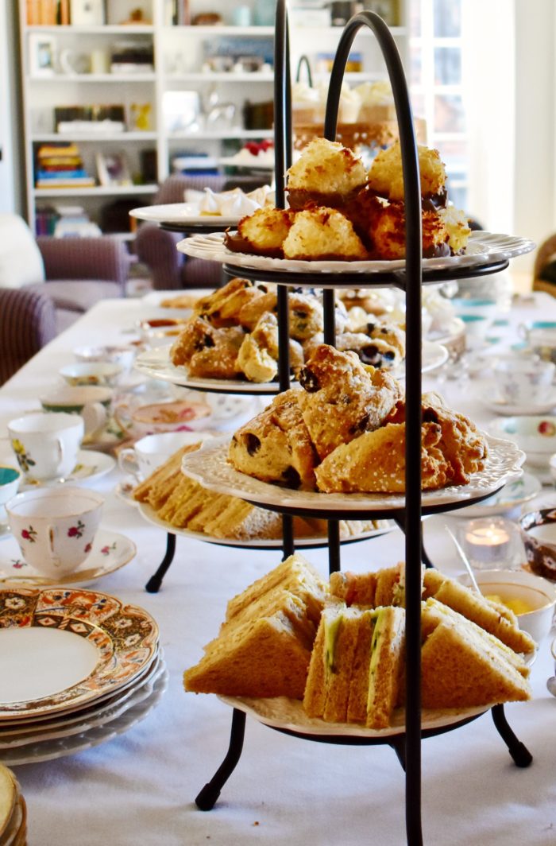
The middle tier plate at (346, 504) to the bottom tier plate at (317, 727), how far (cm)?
13.4cm
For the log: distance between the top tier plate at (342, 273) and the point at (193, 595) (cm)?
43.9cm
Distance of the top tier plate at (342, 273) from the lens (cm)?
86.8cm
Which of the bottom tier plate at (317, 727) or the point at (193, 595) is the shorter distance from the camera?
the bottom tier plate at (317, 727)
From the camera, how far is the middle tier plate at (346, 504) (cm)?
89.1cm
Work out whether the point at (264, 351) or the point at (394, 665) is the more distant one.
the point at (264, 351)
